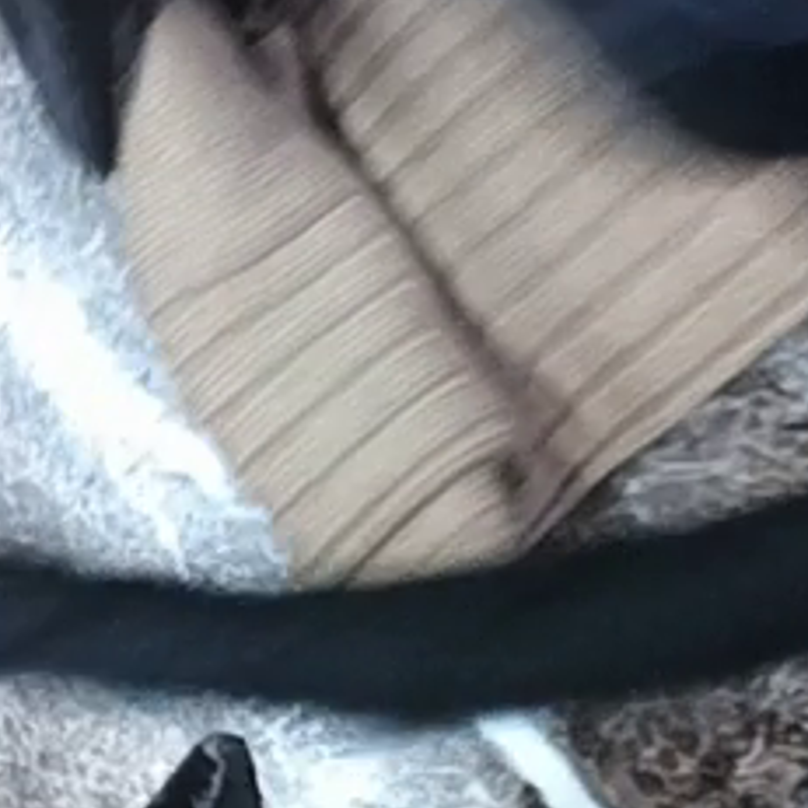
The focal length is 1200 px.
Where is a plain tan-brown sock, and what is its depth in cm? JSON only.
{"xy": [438, 278], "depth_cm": 13.5}
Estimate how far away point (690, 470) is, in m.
0.141
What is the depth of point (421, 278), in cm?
13.4
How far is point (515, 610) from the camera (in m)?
0.142
